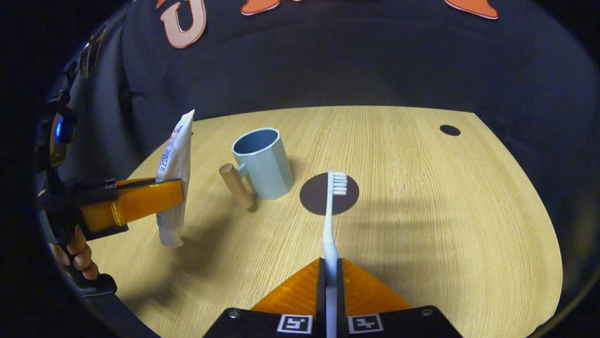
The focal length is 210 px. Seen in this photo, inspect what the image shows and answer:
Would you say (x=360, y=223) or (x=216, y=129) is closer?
(x=360, y=223)

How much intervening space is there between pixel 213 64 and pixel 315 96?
390mm

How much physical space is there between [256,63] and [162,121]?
47.8cm

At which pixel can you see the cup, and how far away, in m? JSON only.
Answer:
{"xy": [263, 161], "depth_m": 0.257}

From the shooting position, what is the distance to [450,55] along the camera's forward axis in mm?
300

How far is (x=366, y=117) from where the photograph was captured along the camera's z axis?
473 mm

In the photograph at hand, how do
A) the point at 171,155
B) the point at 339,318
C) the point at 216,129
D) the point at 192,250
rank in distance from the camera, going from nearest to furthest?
the point at 339,318 < the point at 171,155 < the point at 192,250 < the point at 216,129

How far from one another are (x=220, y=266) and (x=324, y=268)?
17.0 centimetres

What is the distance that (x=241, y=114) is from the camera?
0.696m

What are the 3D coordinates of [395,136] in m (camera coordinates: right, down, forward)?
(0.194, -0.079, 0.379)

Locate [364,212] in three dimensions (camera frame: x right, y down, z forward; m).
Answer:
(0.082, 0.064, 0.245)

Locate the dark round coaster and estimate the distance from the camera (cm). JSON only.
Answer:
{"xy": [346, 199], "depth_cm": 27.0}

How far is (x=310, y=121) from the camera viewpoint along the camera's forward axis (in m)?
0.511

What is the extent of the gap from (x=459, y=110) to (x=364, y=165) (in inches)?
15.30

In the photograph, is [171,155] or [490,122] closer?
[171,155]

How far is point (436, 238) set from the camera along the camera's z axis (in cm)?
18.3

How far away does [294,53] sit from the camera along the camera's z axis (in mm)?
466

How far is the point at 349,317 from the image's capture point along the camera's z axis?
0.060m

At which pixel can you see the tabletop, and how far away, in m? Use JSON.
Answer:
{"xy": [438, 221], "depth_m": 0.201}

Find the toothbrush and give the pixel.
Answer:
[331,227]

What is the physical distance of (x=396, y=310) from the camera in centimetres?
6.3
